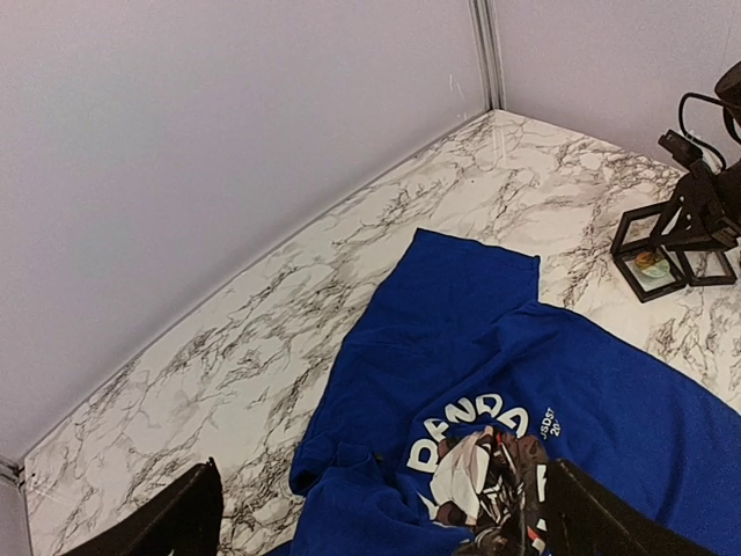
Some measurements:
<question>How far is it from the fingertips to the garment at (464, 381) (cm)? Roughly is fine. Tell me briefly.</question>
<answer>Estimated at 26 cm.</answer>
